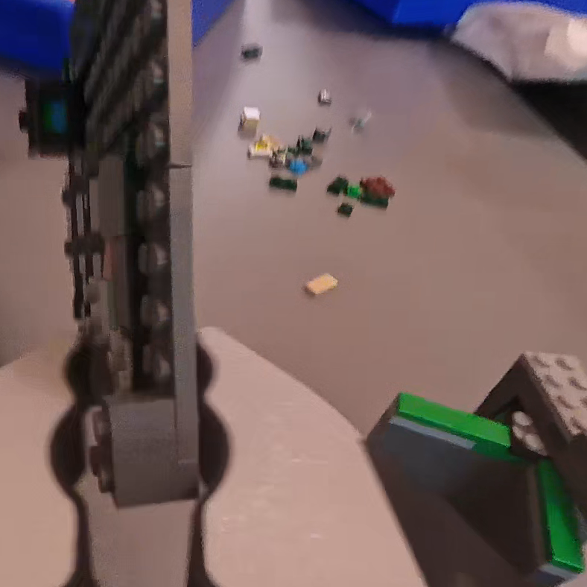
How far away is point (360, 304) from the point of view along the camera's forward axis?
0.325 metres

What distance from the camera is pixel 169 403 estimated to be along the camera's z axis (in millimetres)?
88

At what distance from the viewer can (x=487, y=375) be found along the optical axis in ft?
1.029

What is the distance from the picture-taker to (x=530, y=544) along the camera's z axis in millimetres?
173
